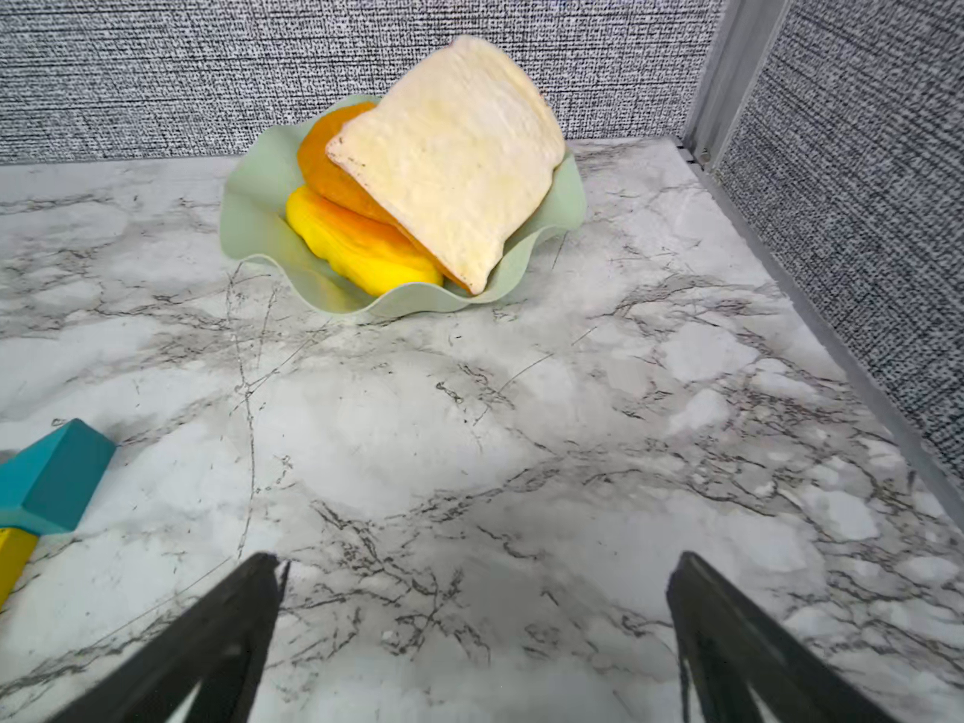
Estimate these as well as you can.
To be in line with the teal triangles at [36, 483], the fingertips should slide 19.2 cm to the left.
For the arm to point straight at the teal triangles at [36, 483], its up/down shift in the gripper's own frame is 3.8 cm down.
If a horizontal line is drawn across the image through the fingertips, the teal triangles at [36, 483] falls above it.
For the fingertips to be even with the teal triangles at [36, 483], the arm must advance 6.9 cm.
